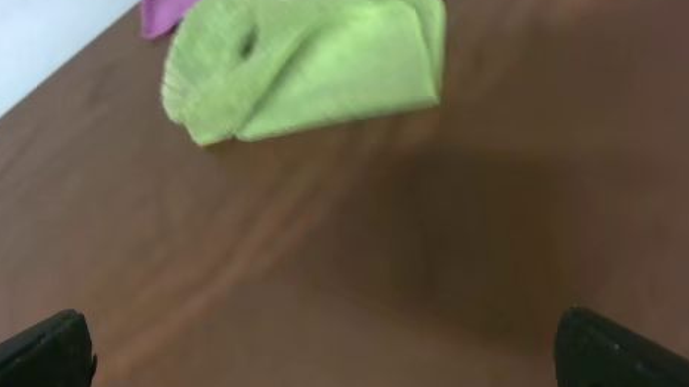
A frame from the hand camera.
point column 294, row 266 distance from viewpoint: 26cm
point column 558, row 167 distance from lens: 23cm
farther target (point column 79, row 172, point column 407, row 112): Point column 79, row 172
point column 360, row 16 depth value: 30cm
